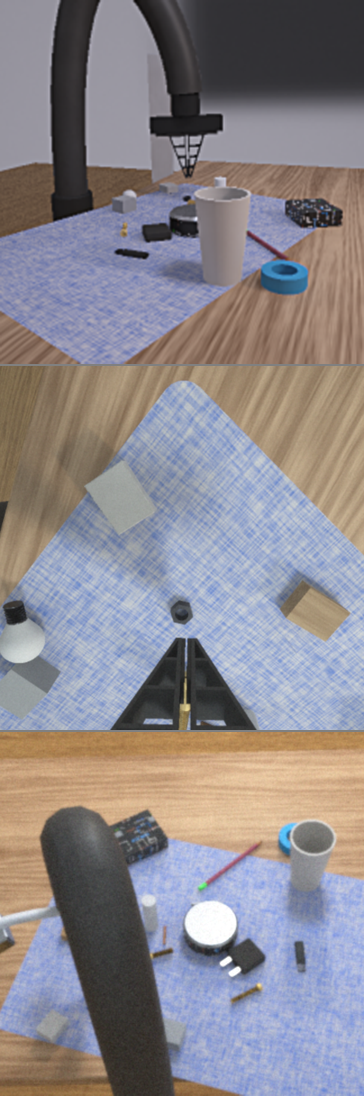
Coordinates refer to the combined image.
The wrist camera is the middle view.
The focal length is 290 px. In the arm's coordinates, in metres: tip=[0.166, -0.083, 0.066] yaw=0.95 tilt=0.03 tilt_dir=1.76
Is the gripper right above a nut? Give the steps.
Nut: at (182, 618)
Spot straight below the gripper: (185, 611)
Offset right in the image ≈ -0.003 m
Offset up in the image ≈ -0.003 m
Image right, in the arm's axes = (cos(yaw), sin(yaw)) = (cos(0.95), sin(0.95)) = (0.582, 0.813)
Image up, in the arm's axes = (-sin(yaw), cos(yaw)) = (-0.813, 0.582)
Move = offset right × image right + offset up × image up = -0.003 × (0.582, 0.813) + (-0.003) × (-0.813, 0.582) = (0.001, -0.004) m
Goal = tip + move = (0.166, -0.083) + (0.001, -0.004) = (0.167, -0.087) m
Distance to move = √(0.001² + (-0.004)²) = 0.004 m
Lined up (within 0.02 m)? 0.004 < 0.02, so yes
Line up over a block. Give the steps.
Block: at (314, 612)
Spot straight below the gripper: (185, 611)
Offset right in the image ≈ 0.098 m
Offset up in the image ≈ 0.010 m
Image right, in the arm's axes = (cos(yaw), sin(yaw)) = (cos(0.95), sin(0.95)) = (0.582, 0.813)
Image up, in the arm's axes = (-sin(yaw), cos(yaw)) = (-0.813, 0.582)
Move = offset right × image right + offset up × image up = 0.098 × (0.582, 0.813) + 0.010 × (-0.813, 0.582) = (0.049, 0.085) m
Goal = tip + move = (0.166, -0.083) + (0.049, 0.085) = (0.215, 0.002) m
Distance to move = √(0.049² + 0.085²) = 0.098 m
Lined up to begin with (within 0.02 m)? 0.098 ≥ 0.02, so no
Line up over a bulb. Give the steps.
Bulb: at (19, 635)
Spot straight below the gripper: (185, 611)
Offset right in the image ≈ -0.121 m
Offset up in the image ≈ -0.008 m
Image right, in the arm's axes = (cos(yaw), sin(yaw)) = (cos(0.95), sin(0.95)) = (0.582, 0.813)
Image up, in the arm's axes = (-sin(yaw), cos(yaw)) = (-0.813, 0.582)
Move = offset right × image right + offset up × image up = -0.121 × (0.582, 0.813) + (-0.008) × (-0.813, 0.582) = (-0.064, -0.103) m
Goal = tip + move = (0.166, -0.083) + (-0.064, -0.103) = (0.102, -0.186) m
Distance to move = √((-0.064)² + (-0.103)²) = 0.121 m
Lined up to begin with (within 0.02 m)? 0.121 ≥ 0.02, so no
